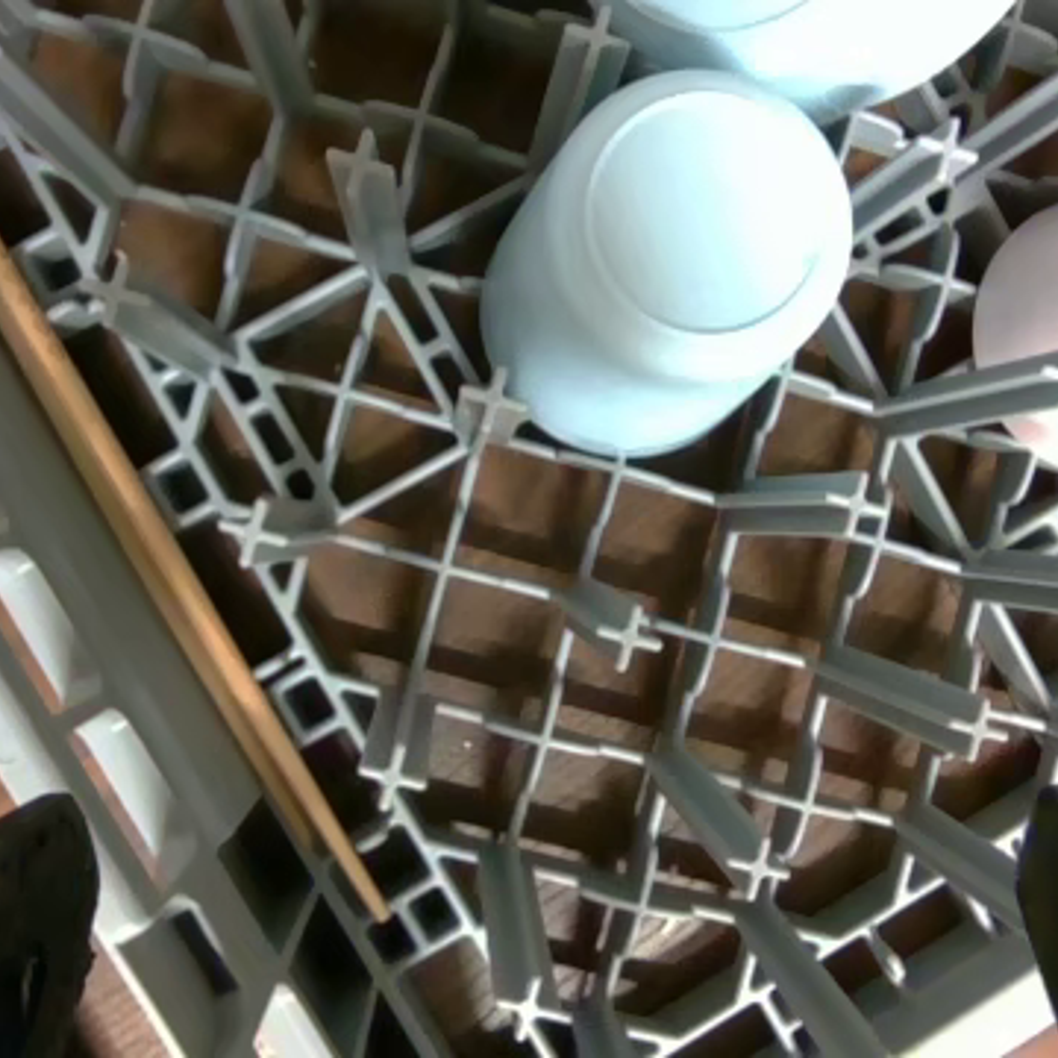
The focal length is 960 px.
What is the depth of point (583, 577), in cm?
26.3
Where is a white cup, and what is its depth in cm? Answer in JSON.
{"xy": [665, 277], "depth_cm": 17.0}
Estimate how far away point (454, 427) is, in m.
0.257
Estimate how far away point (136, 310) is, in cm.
19.9
